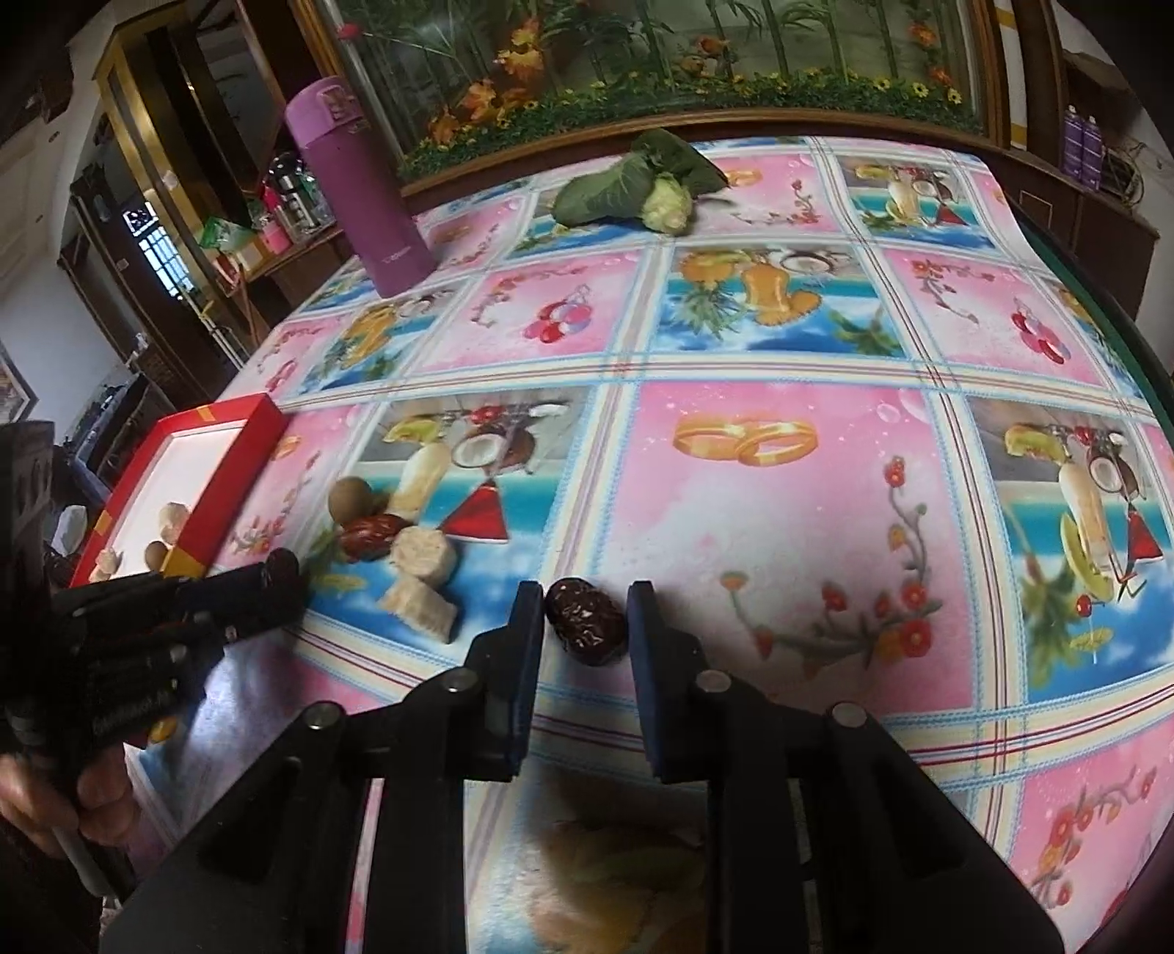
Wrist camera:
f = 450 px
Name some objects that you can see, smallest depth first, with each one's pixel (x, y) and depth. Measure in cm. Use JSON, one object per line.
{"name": "reddish brown date", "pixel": [365, 539], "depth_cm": 16.0}
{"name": "brown round nut", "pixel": [350, 499], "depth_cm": 16.8}
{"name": "purple thermos bottle", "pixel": [325, 146], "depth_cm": 24.0}
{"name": "green leafy vegetable", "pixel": [621, 191], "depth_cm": 27.9}

